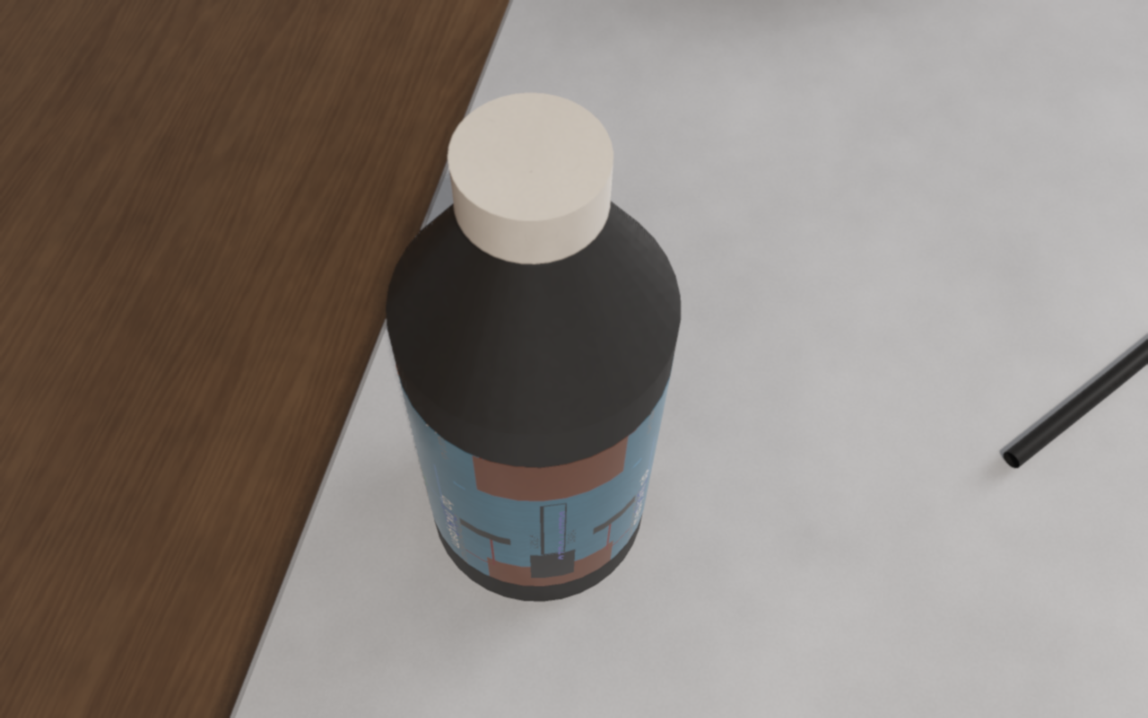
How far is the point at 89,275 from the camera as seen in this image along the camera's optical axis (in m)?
1.101

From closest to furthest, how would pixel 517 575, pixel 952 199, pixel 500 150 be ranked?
1. pixel 500 150
2. pixel 517 575
3. pixel 952 199

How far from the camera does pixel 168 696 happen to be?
0.897 m

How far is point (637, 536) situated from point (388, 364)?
0.329ft

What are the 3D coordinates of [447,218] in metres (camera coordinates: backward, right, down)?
(-0.221, -0.026, -0.029)

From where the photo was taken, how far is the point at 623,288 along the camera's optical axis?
8.61 inches

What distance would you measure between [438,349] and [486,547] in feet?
0.278

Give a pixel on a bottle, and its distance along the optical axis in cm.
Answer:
(534,352), 21.4 cm

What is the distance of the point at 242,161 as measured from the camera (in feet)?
3.866

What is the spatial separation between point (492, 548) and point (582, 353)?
0.298ft

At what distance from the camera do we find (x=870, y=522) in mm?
336

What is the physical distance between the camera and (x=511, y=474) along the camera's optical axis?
0.792 ft

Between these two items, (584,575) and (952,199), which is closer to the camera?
(584,575)

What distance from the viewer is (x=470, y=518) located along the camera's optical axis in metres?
0.275

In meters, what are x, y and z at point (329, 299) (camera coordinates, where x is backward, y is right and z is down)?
(-1.093, -0.246, -0.060)

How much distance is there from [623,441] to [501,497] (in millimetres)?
34

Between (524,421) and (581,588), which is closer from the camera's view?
(524,421)

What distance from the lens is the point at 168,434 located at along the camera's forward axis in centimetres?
101.5
